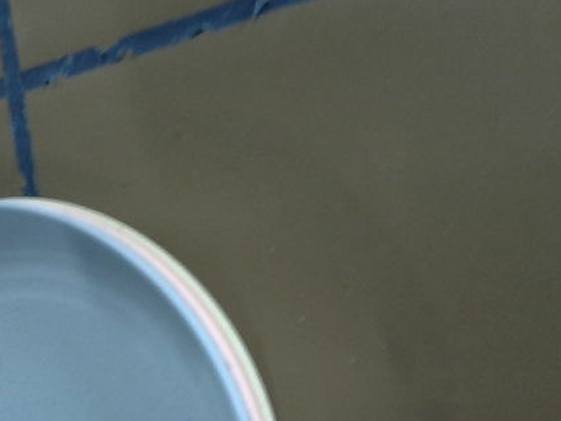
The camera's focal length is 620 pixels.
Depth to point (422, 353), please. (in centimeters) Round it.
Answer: It's roughly 24 cm from the lens.
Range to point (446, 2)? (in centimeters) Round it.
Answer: The camera is 23 cm from point (446, 2).
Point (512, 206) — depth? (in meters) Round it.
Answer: I'd estimate 0.23 m.
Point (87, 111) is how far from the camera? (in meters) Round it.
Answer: Approximately 0.28 m.
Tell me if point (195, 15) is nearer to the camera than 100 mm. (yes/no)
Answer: No
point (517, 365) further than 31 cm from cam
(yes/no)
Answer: No
